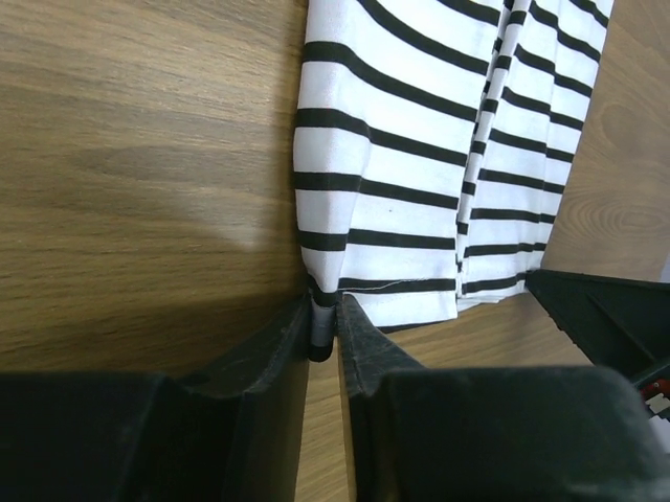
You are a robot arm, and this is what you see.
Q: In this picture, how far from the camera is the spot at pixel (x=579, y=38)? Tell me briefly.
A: The spot at pixel (x=579, y=38) has a depth from the camera of 0.213 m.
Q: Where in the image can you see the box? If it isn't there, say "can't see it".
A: can't see it
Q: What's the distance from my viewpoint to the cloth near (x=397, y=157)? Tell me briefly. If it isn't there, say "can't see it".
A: The range from the camera to the cloth near (x=397, y=157) is 0.152 m.
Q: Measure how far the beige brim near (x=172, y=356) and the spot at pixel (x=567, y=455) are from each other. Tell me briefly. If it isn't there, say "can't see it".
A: can't see it
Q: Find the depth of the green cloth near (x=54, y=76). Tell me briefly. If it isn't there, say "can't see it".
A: can't see it
